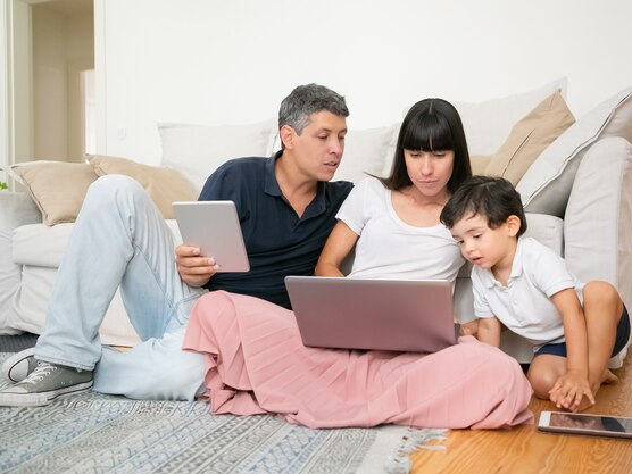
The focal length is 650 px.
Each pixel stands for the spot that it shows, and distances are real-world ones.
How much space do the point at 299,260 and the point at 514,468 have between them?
34.2 inches

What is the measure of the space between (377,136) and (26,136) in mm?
3214

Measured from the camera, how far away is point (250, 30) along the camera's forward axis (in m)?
3.95

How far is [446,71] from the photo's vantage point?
3.40m

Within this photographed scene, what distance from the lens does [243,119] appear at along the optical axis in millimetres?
3953

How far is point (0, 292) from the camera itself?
281 cm

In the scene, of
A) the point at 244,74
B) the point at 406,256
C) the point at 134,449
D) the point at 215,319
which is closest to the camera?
the point at 134,449

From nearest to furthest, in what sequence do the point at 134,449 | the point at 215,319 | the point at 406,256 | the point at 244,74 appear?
the point at 134,449, the point at 215,319, the point at 406,256, the point at 244,74

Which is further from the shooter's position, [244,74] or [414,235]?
[244,74]

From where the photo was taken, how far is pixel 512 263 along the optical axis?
5.37 feet

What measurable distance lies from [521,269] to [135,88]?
11.1 ft

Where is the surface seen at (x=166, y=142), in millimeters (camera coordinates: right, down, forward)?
(-786, -496, 3415)

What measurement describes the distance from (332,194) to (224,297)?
571 millimetres

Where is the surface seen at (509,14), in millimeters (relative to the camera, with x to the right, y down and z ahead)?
(973, -1119, 3252)

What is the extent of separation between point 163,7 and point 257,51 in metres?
0.81

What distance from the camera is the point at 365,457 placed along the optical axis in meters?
1.12

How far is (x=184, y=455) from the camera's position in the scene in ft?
3.72

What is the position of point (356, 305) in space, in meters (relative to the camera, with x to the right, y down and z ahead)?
(0.09, 0.14, 1.37)

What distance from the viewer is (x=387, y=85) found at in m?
3.55

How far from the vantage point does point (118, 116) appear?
436 cm

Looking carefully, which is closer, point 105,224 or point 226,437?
point 226,437

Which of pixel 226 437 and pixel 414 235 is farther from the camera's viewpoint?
pixel 414 235

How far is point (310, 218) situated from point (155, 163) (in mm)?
2690
